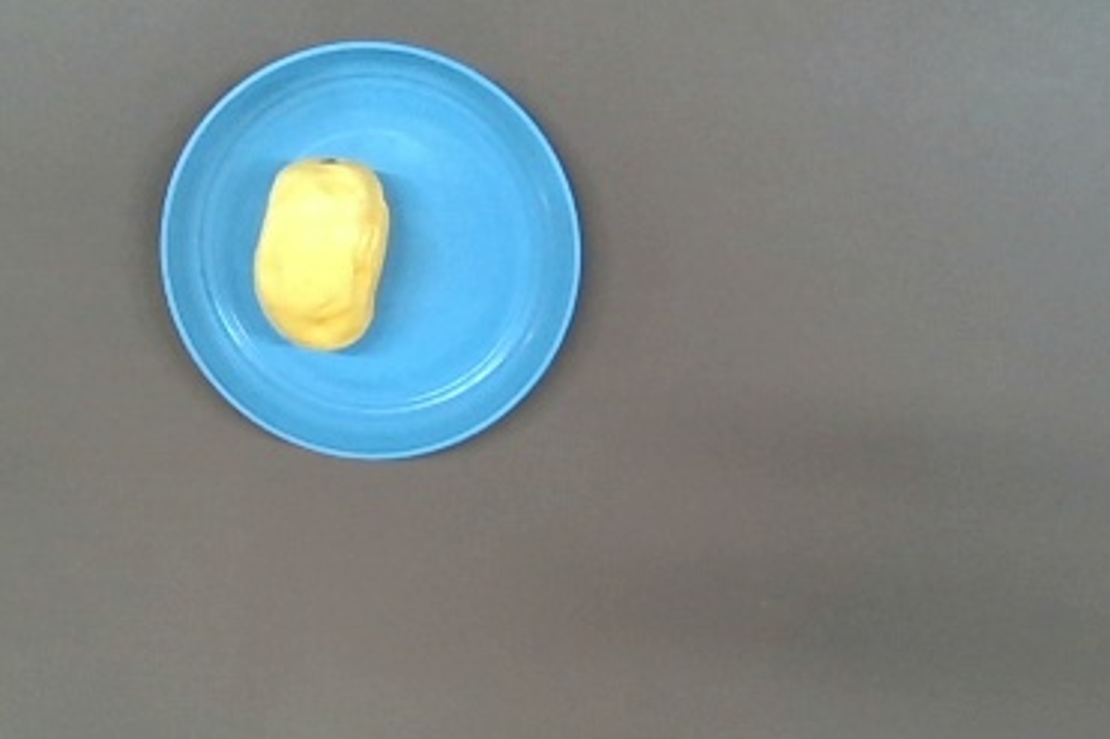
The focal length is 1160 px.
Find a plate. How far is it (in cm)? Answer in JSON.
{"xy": [483, 252], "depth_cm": 56.6}
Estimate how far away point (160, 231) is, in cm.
54.0
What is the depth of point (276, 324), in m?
0.54
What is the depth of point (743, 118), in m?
0.55
